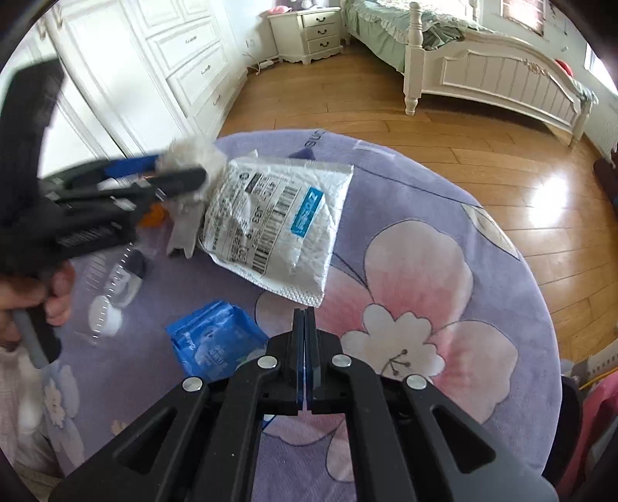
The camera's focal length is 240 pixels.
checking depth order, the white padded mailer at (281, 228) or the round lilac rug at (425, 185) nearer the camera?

the white padded mailer

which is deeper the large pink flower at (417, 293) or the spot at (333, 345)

the large pink flower at (417, 293)

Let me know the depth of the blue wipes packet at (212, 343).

0.117m

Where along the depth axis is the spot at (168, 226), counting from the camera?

0.186m

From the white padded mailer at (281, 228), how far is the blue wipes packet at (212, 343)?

0.074m

